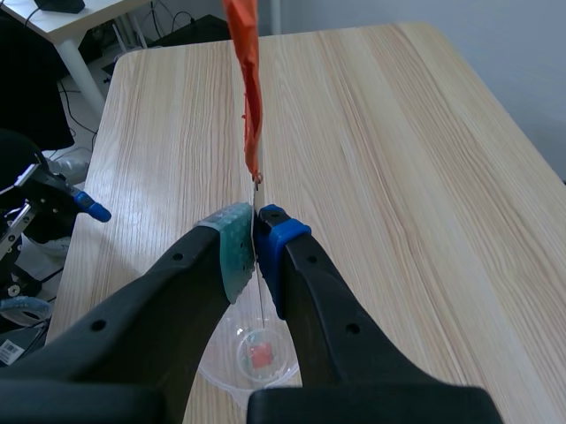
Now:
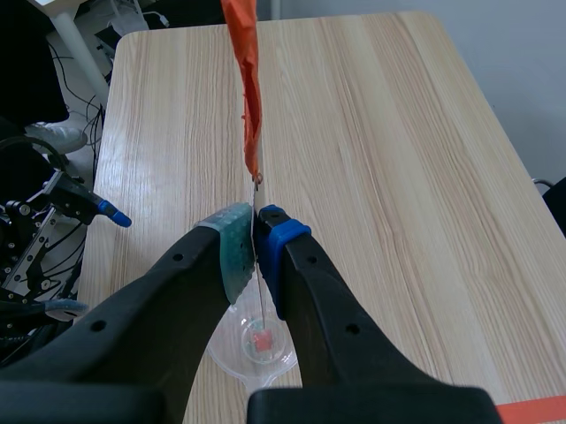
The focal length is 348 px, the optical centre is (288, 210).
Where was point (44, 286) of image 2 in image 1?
[12, 292]
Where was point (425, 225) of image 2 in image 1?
[441, 223]
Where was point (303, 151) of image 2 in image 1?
[304, 153]
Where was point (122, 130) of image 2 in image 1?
[115, 139]
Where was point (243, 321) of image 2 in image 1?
[239, 331]
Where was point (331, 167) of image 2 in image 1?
[334, 167]
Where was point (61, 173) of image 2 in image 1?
[37, 165]
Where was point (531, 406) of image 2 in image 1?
out of view
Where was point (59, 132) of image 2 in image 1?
[65, 164]
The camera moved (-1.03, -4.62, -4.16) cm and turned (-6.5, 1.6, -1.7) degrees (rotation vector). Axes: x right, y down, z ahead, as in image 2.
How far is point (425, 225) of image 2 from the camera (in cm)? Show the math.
In image 1: (441, 223)
Lens distortion: small
Corrected for the turn = (441, 223) rotated by (6.5, -1.6, 1.7) degrees = (430, 188)
Parallax in y = 188 − 225 = -37 px
Pixels from centre = 188 − 210 = -22 px
Depth = (focal length × move down − pixels from centre × move ahead) ÷ parallax = (348 × (-4.62) − (-22) × (-4.16)) ÷ (-37) = (-1607.76 − 91.52) ÷ (-37) = -1699.28 ÷ (-37) = 45.9 cm
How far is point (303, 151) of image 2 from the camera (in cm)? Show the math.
In image 1: (304, 153)
Lens distortion: small
Corrected for the turn = (304, 153) rotated by (6.5, -1.6, 1.7) degrees = (297, 112)
Parallax in y = 112 − 151 = -39 px
Pixels from centre = 112 − 210 = -98 px
Depth = (focal length × move down − pixels from centre × move ahead) ÷ parallax = (348 × (-4.62) − (-98) × (-4.16)) ÷ (-39) = (-1607.76 − 407.68) ÷ (-39) = -2015.44 ÷ (-39) = 51.7 cm
